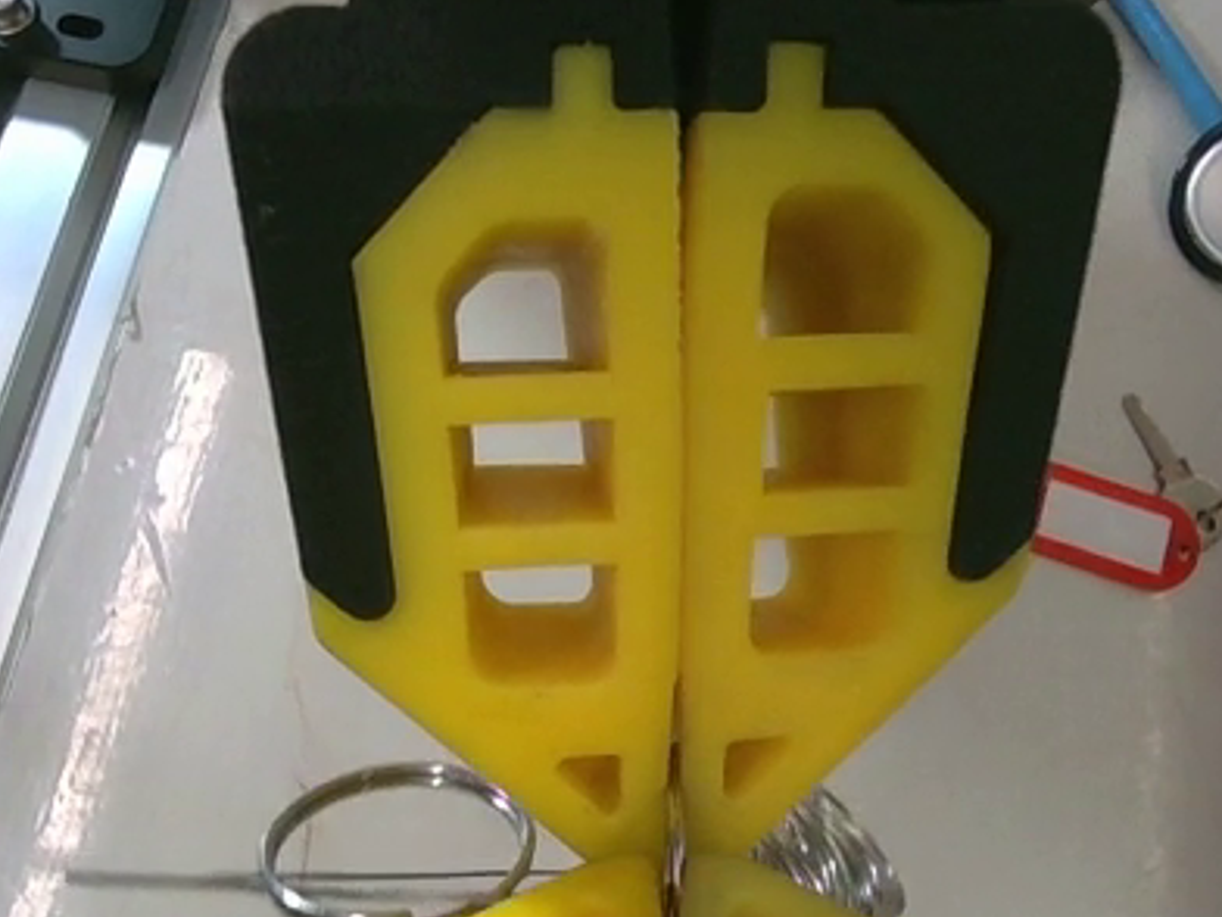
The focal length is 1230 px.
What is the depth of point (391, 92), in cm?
7.0
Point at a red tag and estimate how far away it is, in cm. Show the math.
Pixel: (1108, 528)
Edges: (1104, 575), (1132, 489)
Span in the image = √((1132 - 1104)² + (575 - 489)²) = 90 px
Real span ≈ 2.2 cm
Depth = focal length × real span / span in the image = 1230 × 2.2 / 90 = 30.1 cm
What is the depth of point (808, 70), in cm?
7.3
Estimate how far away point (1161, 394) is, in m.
0.30
